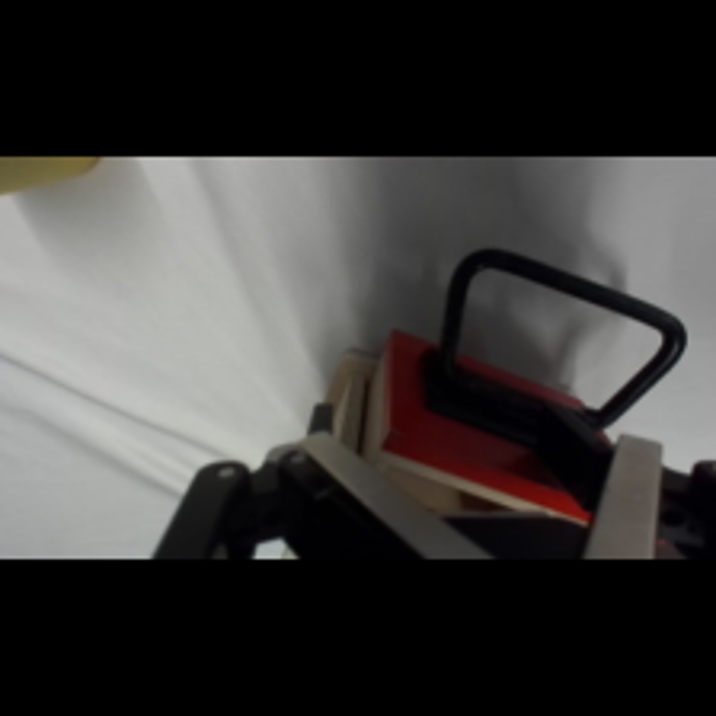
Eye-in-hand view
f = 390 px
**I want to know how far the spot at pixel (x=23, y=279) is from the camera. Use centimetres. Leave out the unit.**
23.0

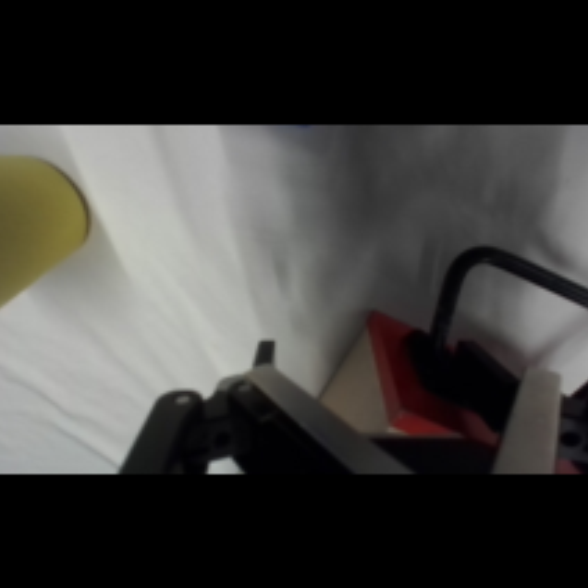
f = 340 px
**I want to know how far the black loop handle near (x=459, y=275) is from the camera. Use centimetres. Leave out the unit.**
15.8

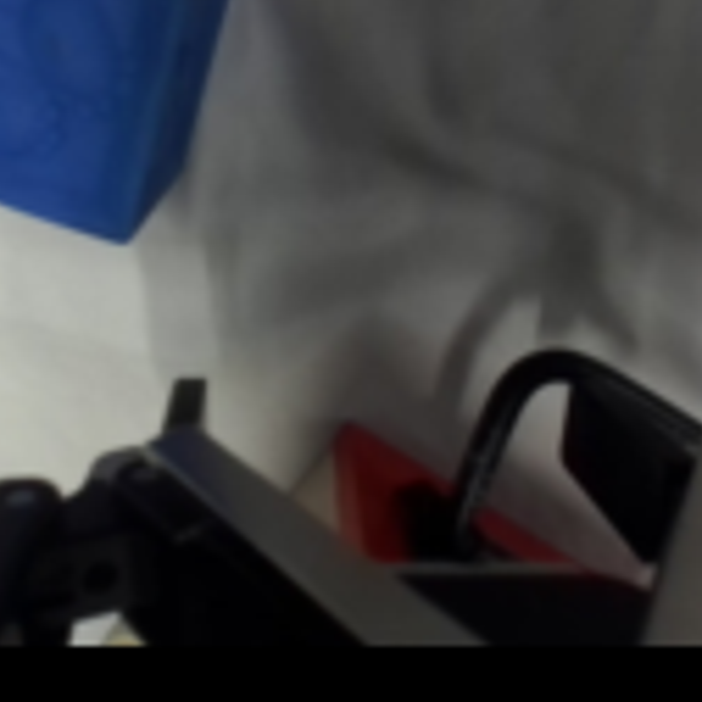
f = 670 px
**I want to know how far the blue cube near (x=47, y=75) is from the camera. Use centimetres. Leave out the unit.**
11.2

